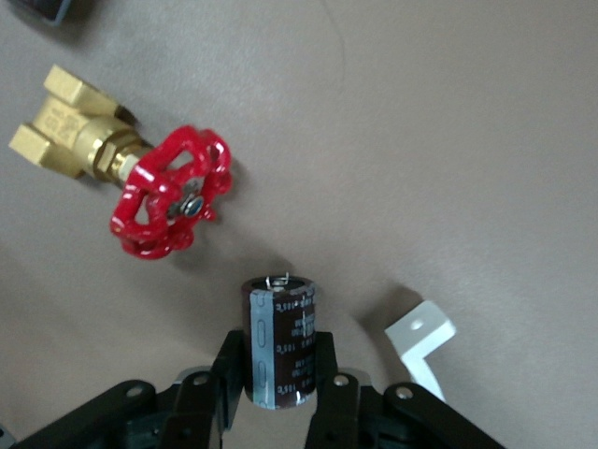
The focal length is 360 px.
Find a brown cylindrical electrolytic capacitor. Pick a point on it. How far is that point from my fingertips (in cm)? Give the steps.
Where the fingertips would meet: pixel (279, 365), depth ≈ 16.4 cm
Brown cylindrical electrolytic capacitor: pixel (278, 341), depth ≈ 13.4 cm
Ahead = object depth − fingertip depth = 13.4 − 16.4 = -3.0 cm
Right of the fingertips ≈ 0.2 cm
Down from the fingertips ≈ -2.0 cm
Straight-line distance = √(ahead² + right² + down²) = √((-3.0)² + 0.2² + (-2.0)²) = 3.6 cm
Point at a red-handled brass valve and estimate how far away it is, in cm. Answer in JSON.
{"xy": [168, 191], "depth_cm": 11.0}
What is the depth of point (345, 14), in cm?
15.1
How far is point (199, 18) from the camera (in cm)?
14.6
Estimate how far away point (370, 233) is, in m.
0.164
